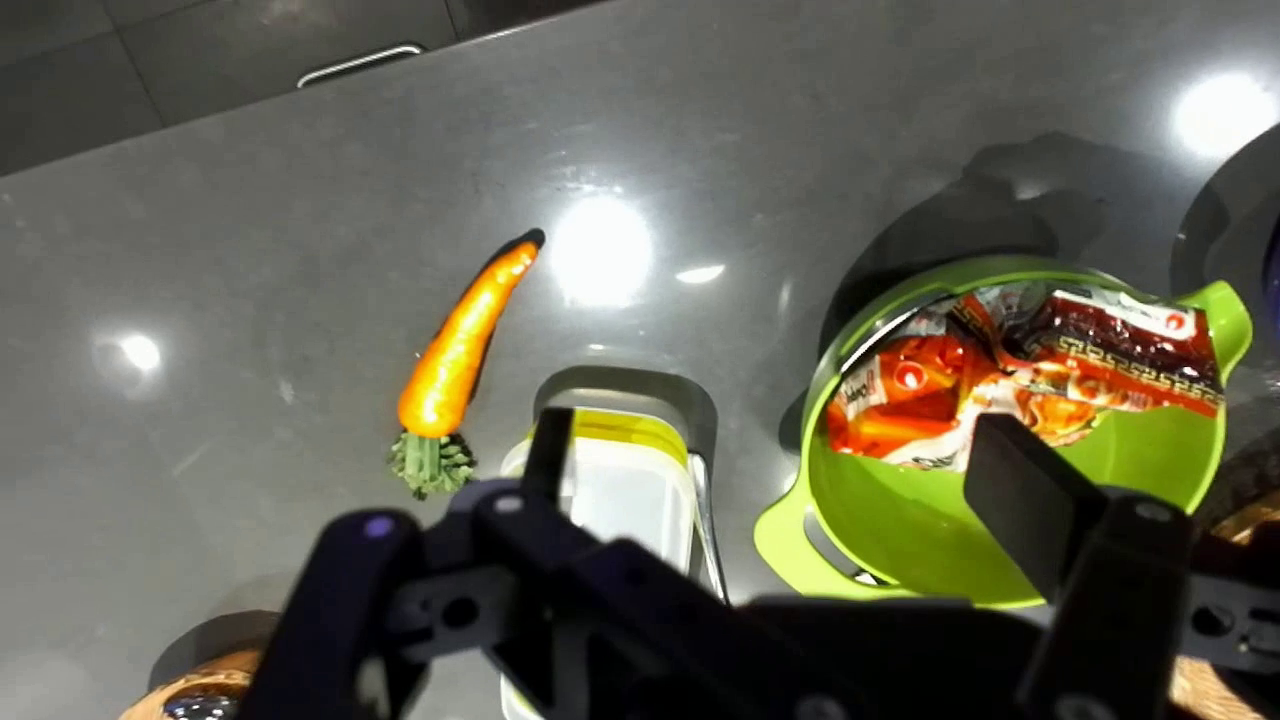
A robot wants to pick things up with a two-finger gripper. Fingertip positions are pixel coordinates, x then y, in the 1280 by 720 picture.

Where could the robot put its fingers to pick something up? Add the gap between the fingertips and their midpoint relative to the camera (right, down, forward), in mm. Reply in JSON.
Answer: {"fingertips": [[431, 309], [508, 347]], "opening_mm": 50, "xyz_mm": [-103, -19, 440]}

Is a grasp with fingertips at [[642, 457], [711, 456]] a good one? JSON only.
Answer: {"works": false, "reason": "slips"}

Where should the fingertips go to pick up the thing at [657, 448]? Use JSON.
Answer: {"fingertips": [[585, 421], [710, 497]]}

